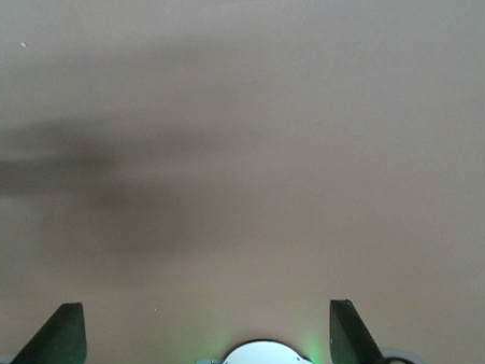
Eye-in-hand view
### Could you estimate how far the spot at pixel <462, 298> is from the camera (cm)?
69.7 centimetres

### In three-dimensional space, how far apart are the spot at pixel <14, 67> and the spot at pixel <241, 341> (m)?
0.562 metres

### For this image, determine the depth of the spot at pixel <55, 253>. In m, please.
0.660 metres

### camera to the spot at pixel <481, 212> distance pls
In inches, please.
24.5 inches

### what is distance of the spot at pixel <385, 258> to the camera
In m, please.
0.661 metres

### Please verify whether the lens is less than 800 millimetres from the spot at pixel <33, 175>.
yes

